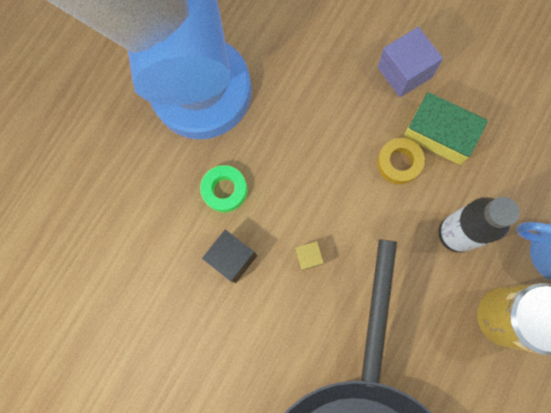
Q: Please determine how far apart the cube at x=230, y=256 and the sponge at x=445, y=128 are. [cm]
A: approx. 32.1 centimetres
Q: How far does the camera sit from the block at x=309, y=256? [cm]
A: approx. 59.9 centimetres
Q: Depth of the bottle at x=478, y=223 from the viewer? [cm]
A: approx. 50.3 centimetres
